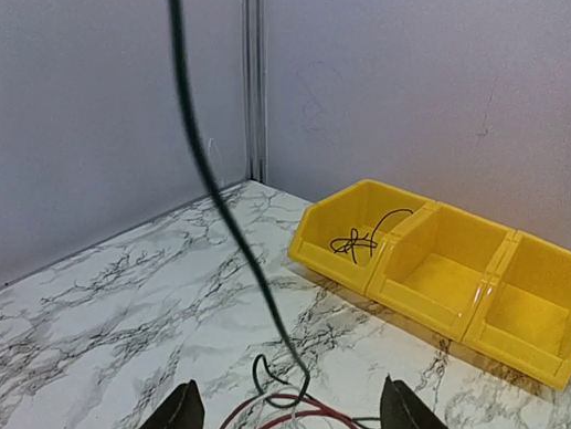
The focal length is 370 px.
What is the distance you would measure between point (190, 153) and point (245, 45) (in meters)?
0.239

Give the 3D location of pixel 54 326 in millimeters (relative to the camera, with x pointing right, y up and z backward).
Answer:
(-280, -137, -381)

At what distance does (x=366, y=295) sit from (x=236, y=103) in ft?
1.597

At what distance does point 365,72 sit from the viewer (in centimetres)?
57.2

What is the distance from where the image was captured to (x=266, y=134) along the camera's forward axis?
30.39 inches

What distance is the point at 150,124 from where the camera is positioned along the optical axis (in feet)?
1.949

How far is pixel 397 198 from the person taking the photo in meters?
0.526

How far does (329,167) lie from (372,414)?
18.79 inches

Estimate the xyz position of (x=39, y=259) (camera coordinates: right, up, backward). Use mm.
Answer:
(-390, -72, -500)

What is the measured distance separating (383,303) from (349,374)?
0.089 meters

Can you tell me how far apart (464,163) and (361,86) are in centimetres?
20.9

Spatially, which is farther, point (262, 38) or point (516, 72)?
point (262, 38)

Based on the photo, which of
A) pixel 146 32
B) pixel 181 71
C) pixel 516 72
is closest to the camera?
pixel 516 72

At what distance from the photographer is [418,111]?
1.758ft

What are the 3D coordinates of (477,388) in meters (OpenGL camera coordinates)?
(0.188, -0.171, -0.306)

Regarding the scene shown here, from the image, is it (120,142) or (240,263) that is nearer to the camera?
(240,263)

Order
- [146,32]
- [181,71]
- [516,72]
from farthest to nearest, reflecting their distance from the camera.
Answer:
[181,71] → [146,32] → [516,72]

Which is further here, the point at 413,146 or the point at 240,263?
the point at 413,146

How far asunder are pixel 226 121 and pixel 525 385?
0.659 m

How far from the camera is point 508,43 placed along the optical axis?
405 millimetres

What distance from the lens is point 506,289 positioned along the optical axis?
0.432 meters

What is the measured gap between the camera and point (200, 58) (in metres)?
0.623

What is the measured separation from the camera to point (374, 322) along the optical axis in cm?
40.1
